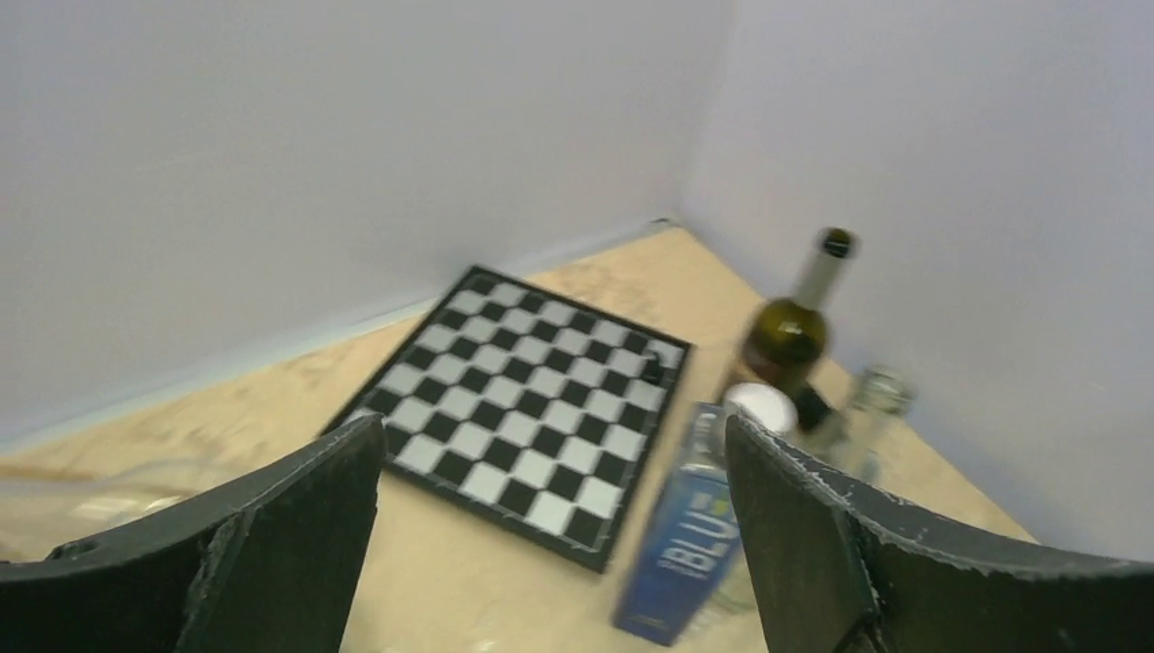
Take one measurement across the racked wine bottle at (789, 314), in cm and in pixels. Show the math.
Real span ≈ 6.1 cm
Endpoints: (768, 303), (829, 335)
Apparent span = √((829 - 768)² + (335 - 303)²) = 69 px
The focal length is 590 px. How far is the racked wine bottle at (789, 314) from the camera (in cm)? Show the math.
Depth = focal length · real span / apparent span = 590 · 6.1 / 69 = 52.2 cm
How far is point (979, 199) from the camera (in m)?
0.591
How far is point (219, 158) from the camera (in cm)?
53.2
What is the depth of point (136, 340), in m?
0.594
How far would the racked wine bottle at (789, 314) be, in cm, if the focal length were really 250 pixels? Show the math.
Depth = focal length · real span / apparent span = 250 · 6.1 / 69 = 22.1 cm
